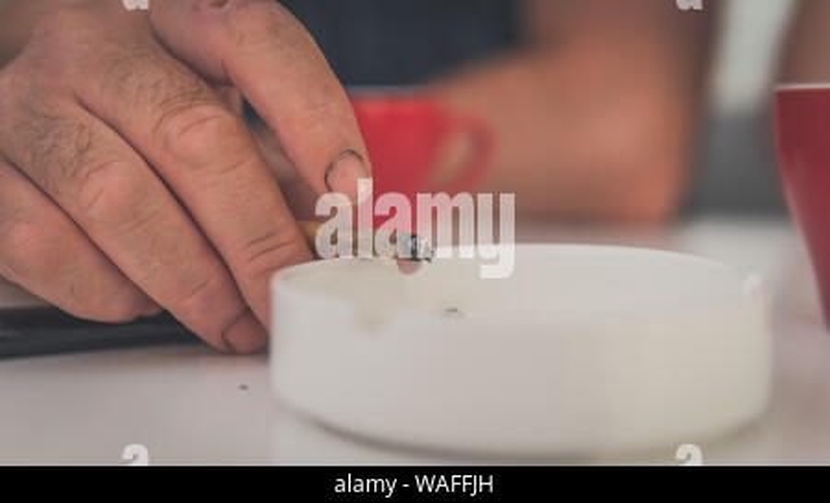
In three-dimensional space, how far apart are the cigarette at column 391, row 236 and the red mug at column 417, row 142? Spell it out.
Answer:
twenty centimetres
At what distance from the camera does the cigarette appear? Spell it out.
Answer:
twenty-nine centimetres
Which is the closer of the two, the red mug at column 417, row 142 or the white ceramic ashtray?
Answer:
the white ceramic ashtray
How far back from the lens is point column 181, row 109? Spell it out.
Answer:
thirty centimetres
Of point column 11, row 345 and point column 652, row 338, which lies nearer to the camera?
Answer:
point column 652, row 338
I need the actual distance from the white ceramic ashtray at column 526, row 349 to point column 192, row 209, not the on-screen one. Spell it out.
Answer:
ten centimetres
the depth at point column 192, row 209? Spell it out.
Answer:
thirty centimetres
